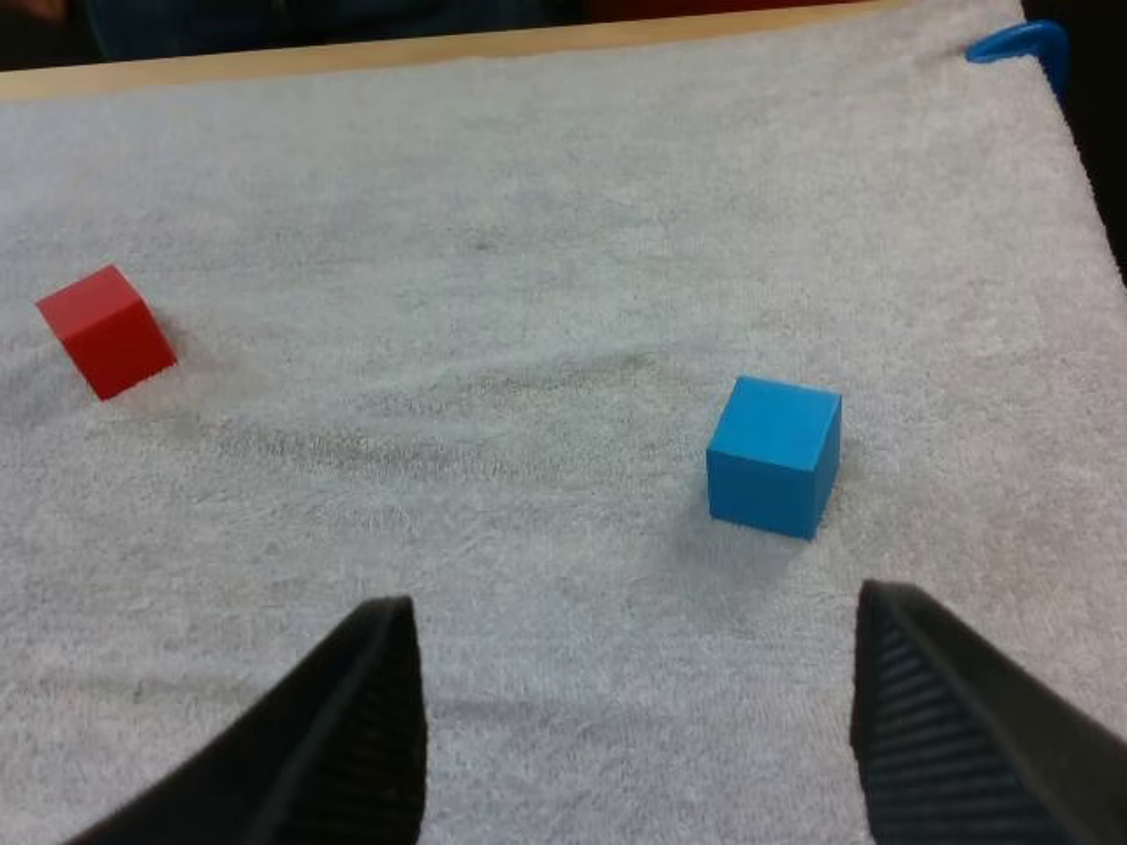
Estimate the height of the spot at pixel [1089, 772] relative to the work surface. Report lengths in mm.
241

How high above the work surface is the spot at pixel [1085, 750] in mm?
240

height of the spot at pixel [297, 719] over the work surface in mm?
243

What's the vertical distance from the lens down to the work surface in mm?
323

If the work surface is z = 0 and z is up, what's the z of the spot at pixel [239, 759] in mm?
247

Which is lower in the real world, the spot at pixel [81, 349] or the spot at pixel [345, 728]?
spot at pixel [81, 349]

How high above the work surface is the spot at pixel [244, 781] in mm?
249

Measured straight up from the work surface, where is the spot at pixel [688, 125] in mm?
0

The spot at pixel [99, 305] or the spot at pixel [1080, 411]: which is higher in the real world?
spot at pixel [99, 305]

